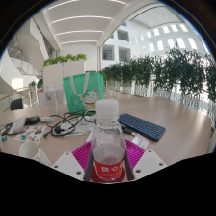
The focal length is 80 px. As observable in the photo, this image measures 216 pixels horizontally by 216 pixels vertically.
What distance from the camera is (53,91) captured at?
0.442 m

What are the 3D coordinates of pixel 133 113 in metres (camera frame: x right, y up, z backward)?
(0.159, -0.037, -0.521)

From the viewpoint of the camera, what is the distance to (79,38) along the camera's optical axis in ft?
15.742

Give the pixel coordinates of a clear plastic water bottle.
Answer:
(108, 145)

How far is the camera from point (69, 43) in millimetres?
5079

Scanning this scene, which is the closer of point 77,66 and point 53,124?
point 53,124

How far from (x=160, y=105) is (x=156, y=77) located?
1872mm

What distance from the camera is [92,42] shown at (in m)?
5.596

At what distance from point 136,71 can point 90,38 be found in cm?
556.1

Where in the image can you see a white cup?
[30, 149]

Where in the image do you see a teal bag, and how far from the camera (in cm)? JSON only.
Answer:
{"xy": [84, 93], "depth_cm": 47.0}

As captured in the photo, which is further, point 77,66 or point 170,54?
point 77,66

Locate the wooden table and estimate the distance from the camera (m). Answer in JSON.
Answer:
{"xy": [169, 121], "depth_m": 0.382}

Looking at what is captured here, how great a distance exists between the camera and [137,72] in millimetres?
2621

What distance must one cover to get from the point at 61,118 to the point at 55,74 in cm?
259.4

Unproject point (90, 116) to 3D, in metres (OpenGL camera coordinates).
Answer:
(-0.104, -0.049, -0.466)

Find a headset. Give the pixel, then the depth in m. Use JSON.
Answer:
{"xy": [60, 123], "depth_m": 0.364}

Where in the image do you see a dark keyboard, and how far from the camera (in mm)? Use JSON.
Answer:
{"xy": [141, 125], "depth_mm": 333}

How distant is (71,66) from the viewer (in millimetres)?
2348

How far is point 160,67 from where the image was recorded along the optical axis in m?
1.873

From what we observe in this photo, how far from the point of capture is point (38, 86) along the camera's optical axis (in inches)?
86.32

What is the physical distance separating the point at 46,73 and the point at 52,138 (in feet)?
9.435

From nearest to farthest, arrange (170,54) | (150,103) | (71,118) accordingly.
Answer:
(71,118), (150,103), (170,54)
